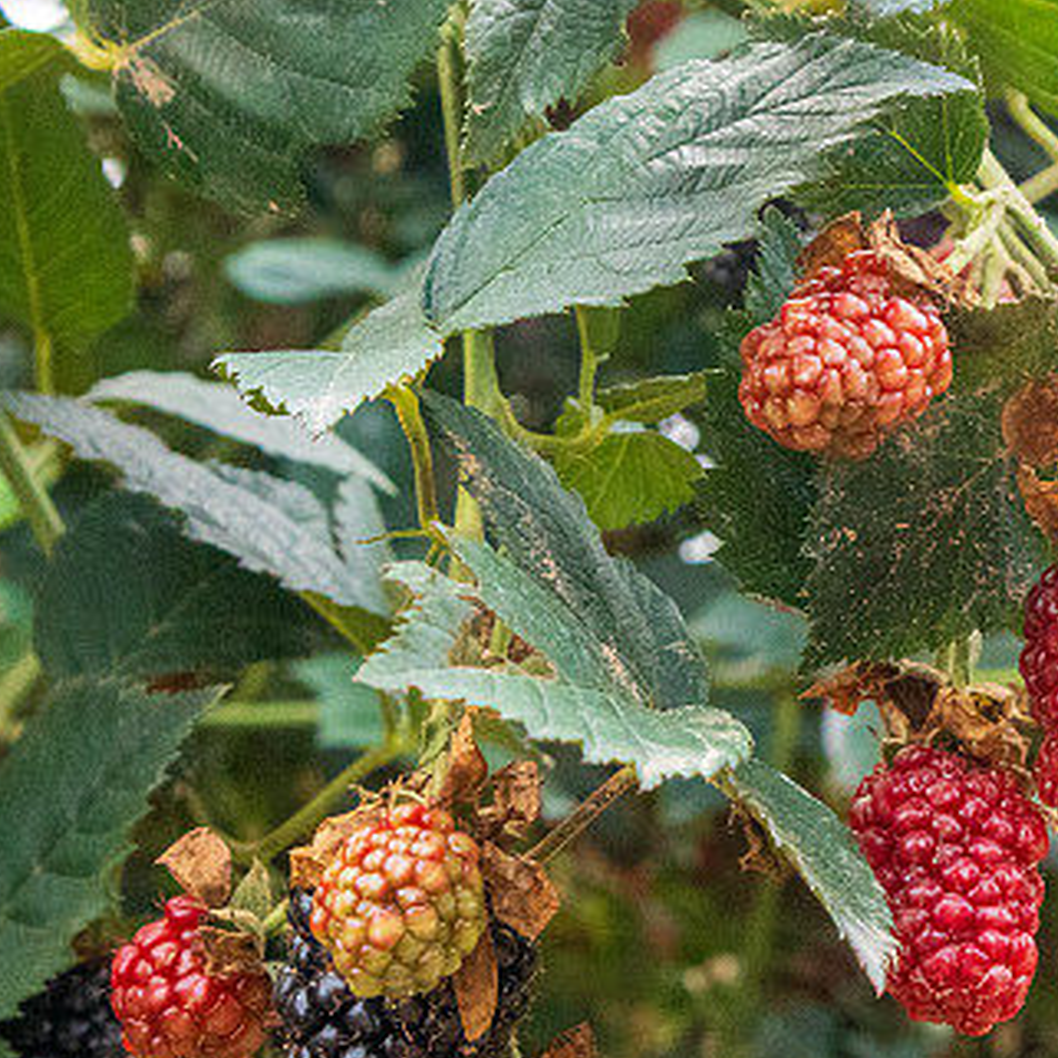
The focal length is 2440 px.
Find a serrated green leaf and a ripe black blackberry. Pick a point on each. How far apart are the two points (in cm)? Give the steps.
Serrated green leaf: pixel (664, 179), depth ≈ 23.2 cm
Ripe black blackberry: pixel (387, 1043), depth ≈ 23.7 cm
Difference across the image ≈ 8.7 cm
Depth difference = 23.7 − 23.2 = 0.5 cm
Straight-line distance = √(difference across the image² + depth difference²) = √(8.7² + 0.5²) = 8.7 cm
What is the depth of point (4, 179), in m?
0.320
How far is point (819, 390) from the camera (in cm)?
22.6
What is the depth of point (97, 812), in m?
0.289
